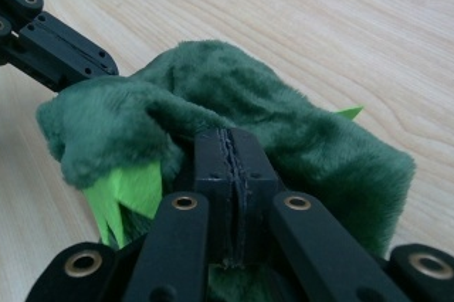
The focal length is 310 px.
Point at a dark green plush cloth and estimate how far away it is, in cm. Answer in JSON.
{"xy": [205, 88], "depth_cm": 16.8}
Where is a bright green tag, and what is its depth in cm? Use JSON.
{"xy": [129, 187], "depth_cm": 9.5}
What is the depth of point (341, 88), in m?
0.213
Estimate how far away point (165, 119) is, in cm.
10.7
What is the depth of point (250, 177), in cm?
7.8
